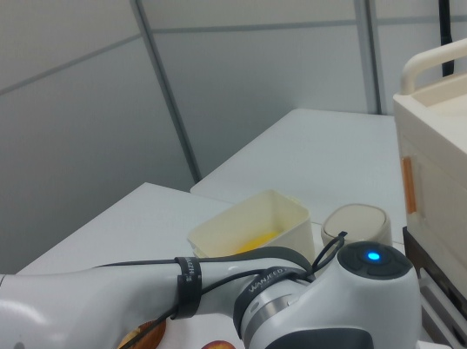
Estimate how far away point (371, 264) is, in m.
0.484
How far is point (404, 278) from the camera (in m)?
0.477
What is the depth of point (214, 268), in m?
0.553
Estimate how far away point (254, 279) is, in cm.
54.5
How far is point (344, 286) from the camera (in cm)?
47.6
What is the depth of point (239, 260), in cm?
57.2
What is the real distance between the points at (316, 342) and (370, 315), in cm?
5.6
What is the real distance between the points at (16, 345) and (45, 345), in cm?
1.9
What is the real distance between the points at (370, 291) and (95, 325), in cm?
23.4
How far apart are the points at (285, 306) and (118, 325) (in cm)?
15.0
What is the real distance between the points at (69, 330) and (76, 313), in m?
0.014
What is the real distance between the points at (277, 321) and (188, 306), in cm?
11.4
